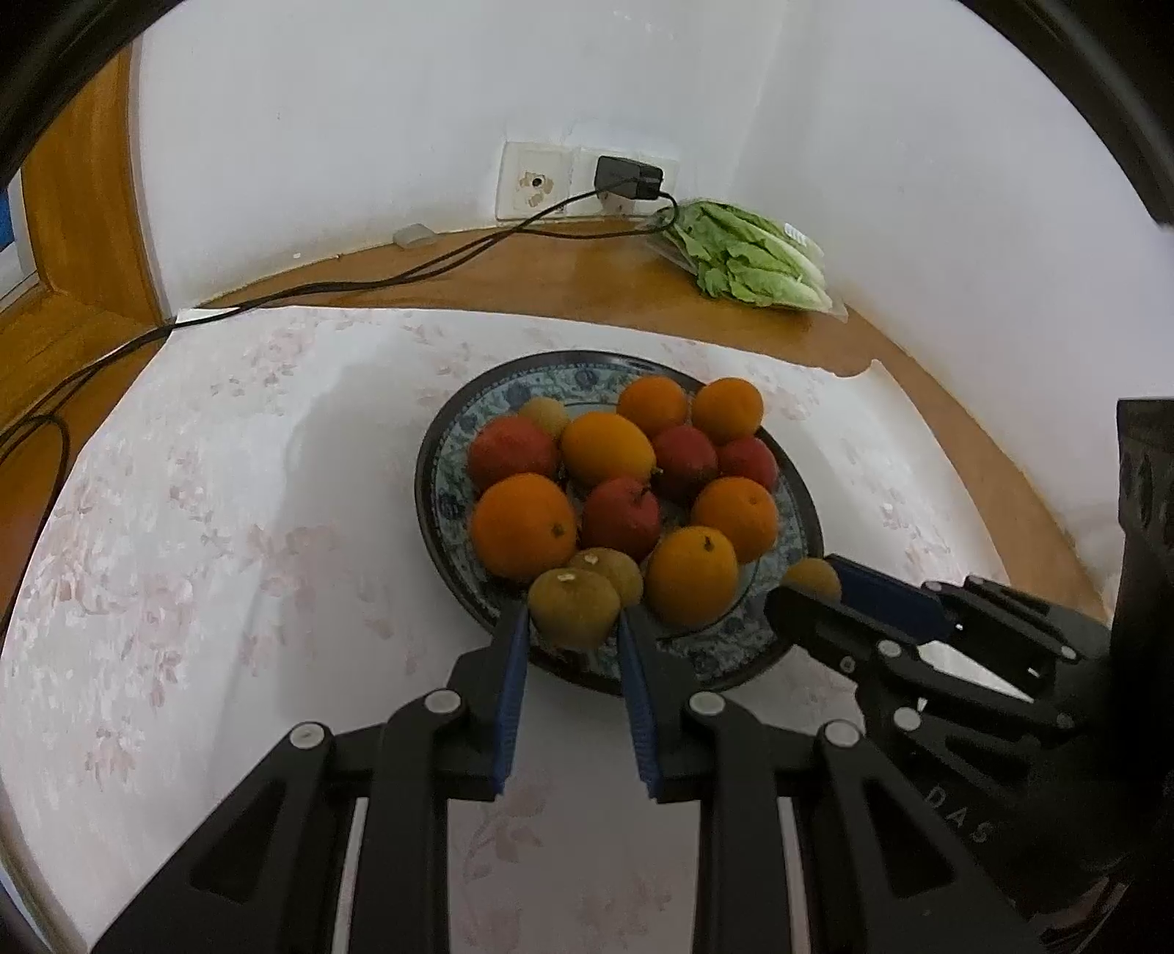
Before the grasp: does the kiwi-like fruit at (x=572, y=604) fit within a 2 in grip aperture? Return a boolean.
true
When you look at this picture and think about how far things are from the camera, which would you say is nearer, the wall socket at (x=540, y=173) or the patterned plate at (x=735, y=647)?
patterned plate
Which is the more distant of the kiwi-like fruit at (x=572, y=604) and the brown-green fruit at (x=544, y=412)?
brown-green fruit
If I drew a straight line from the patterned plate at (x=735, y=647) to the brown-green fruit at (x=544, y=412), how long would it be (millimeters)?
120
